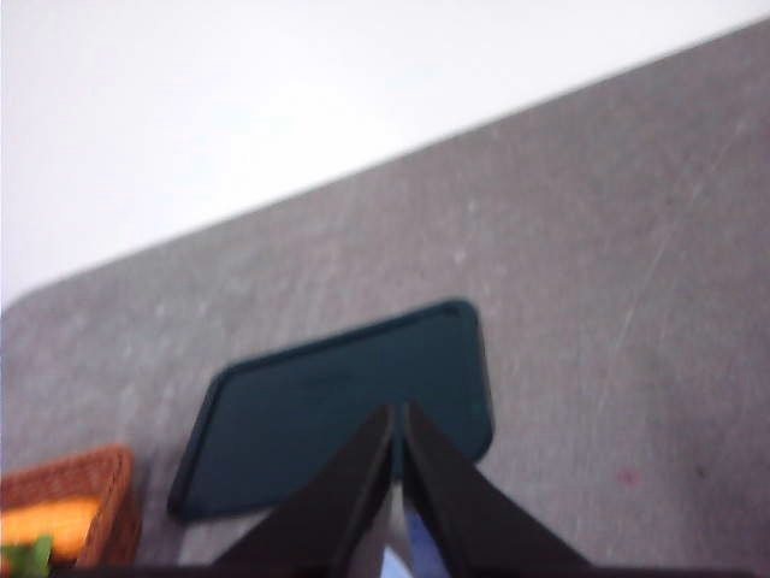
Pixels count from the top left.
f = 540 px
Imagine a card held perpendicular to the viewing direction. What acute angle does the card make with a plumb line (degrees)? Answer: 35
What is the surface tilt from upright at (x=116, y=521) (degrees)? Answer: 27
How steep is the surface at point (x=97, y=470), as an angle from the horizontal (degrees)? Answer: 47
